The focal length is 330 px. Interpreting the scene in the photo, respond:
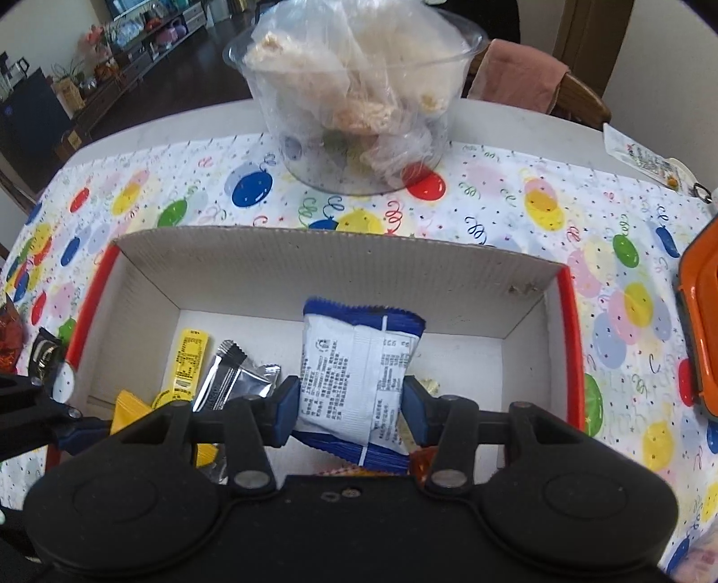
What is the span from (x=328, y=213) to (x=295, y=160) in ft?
0.24

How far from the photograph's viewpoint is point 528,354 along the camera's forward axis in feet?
0.61

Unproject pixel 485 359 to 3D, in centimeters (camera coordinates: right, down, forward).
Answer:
(10.0, 4.0, 23.6)

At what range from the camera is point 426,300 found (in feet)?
0.68

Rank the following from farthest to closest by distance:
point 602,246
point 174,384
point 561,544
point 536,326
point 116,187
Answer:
point 116,187 > point 602,246 > point 174,384 > point 536,326 > point 561,544

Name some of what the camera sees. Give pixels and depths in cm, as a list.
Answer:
- white corrugated cardboard box (314,256): 18.2 cm
- blue-and-white printed wrapper (359,372): 13.6 cm

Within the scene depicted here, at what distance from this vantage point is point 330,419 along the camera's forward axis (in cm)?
13.1

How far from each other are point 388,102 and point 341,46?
5.9 cm

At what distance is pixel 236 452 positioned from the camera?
64mm

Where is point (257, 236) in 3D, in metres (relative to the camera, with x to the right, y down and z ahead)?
(-0.051, -0.037, 0.173)

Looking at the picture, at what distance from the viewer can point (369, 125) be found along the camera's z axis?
0.24 meters

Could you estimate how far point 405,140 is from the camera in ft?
0.86

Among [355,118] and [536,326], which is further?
[355,118]

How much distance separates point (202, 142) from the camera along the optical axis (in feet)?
1.25

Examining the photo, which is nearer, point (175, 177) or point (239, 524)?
point (239, 524)

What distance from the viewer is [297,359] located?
0.810 ft

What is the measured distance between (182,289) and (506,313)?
23.5 centimetres

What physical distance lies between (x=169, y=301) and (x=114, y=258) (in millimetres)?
78
